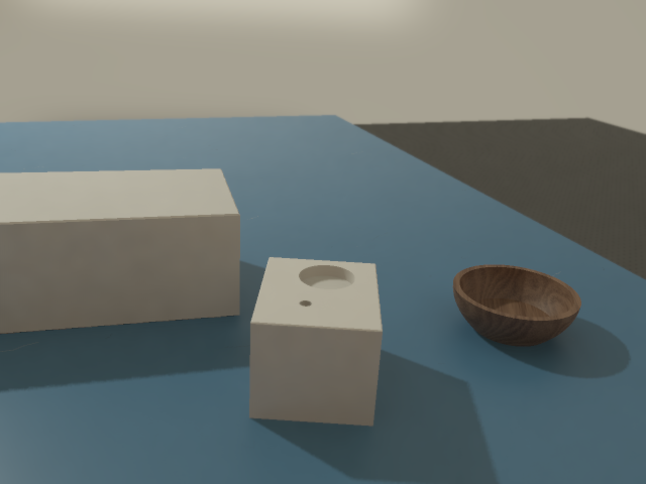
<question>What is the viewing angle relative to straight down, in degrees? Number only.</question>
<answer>68</answer>
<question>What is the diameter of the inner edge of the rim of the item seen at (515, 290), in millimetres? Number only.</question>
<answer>60</answer>
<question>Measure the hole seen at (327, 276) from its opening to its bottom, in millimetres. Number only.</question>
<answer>6</answer>
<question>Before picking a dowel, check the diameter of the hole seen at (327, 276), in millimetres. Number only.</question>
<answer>26</answer>
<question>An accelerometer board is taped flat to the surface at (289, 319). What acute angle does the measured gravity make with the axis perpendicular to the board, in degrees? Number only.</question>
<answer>1</answer>
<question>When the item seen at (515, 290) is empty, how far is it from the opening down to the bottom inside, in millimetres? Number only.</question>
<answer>17</answer>
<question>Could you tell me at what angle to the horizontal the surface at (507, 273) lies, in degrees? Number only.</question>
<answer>79</answer>
